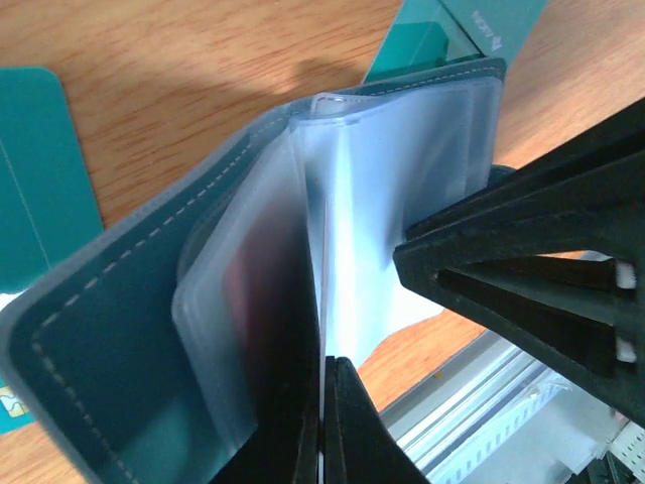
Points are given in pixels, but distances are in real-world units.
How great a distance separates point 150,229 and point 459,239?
0.08 m

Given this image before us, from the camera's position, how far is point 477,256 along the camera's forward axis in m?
0.10

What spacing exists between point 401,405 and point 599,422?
47.7 cm

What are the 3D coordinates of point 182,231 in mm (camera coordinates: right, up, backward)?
(-26, 1, -75)

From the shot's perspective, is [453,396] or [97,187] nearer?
[97,187]

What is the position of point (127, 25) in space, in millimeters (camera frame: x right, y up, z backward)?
(-37, 42, -76)

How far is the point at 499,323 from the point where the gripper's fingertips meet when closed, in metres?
0.06

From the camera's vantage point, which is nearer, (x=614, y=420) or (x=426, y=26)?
(x=426, y=26)

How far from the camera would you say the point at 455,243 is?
10.8 cm

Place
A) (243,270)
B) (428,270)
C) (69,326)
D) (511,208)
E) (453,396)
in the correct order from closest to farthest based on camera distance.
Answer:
(69,326)
(243,270)
(511,208)
(428,270)
(453,396)

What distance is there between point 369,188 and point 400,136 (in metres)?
0.02

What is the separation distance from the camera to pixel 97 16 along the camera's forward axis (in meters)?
0.07

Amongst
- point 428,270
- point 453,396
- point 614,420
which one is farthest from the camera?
point 614,420

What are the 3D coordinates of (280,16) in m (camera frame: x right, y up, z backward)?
(-0.009, 0.051, -0.090)

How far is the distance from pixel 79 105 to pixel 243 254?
1.75 inches

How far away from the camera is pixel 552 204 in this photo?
8.7 centimetres

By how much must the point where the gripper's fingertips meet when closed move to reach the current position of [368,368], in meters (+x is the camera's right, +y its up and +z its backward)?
(0.022, -0.025, -0.083)

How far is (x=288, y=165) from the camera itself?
94 millimetres

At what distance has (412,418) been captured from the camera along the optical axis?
23.4 centimetres

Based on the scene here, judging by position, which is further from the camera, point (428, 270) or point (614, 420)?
point (614, 420)

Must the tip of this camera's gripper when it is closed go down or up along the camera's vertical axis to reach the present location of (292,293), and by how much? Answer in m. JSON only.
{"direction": "up", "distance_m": 0.020}

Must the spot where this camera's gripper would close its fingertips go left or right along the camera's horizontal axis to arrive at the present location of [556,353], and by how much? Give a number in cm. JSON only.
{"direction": "right", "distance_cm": 6.2}

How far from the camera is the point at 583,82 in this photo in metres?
0.17

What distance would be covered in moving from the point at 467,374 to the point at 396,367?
0.08 m

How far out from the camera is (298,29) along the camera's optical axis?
3.69 inches

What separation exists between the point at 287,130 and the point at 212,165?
0.02 metres

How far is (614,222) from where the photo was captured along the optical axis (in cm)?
7.4
